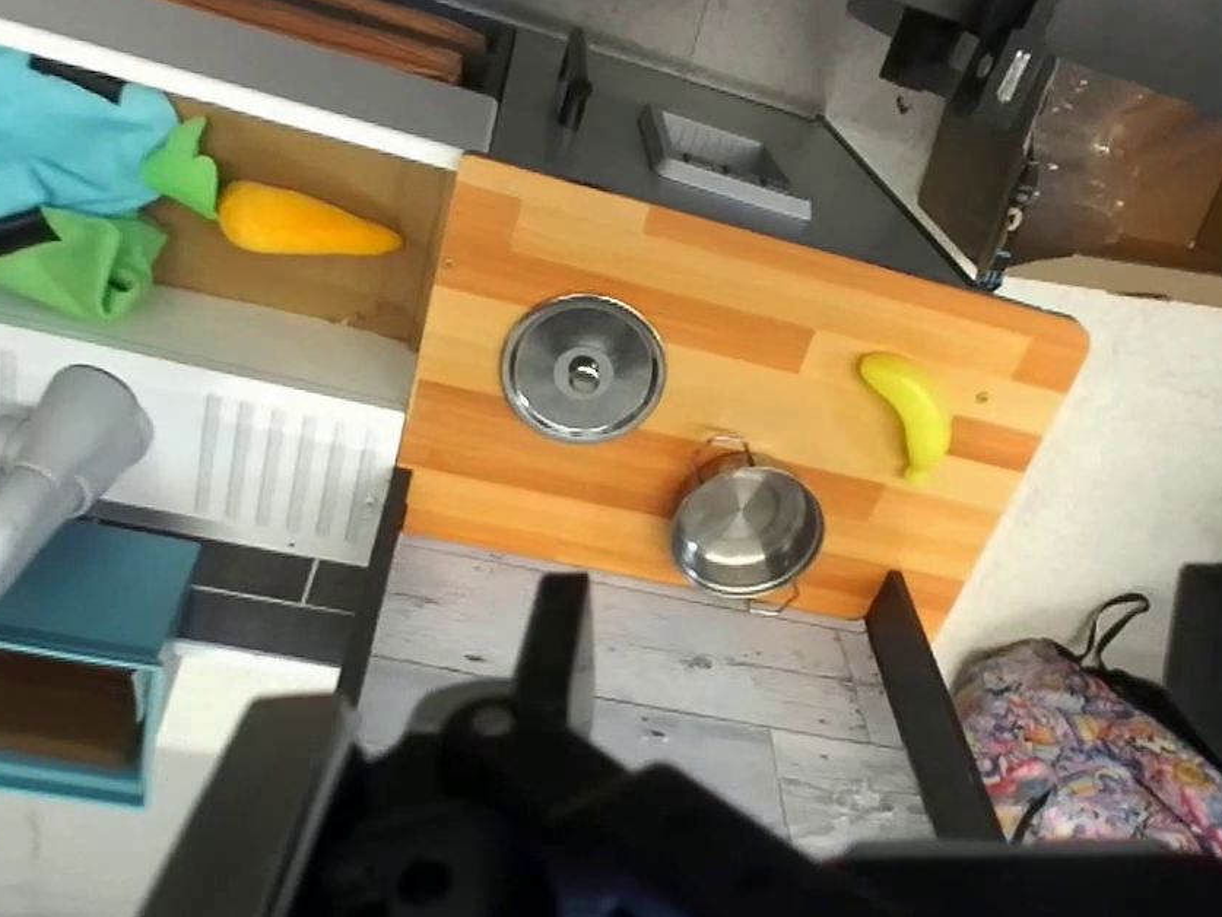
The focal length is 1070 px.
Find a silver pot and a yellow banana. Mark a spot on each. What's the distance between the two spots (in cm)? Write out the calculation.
Silver pot: pixel (748, 530), depth ≈ 71.4 cm
Yellow banana: pixel (908, 413), depth ≈ 65.8 cm
Difference in the image plane ≈ 12.1 cm
Depth difference = 71.4 - 65.8 = 5.6 cm
Straight-line distance = √(difference in the image plane² + depth difference²) = √(12.1² + 5.6²) = 13.3 cm
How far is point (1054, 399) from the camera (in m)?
0.682
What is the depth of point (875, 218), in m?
0.774
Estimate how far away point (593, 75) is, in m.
0.961
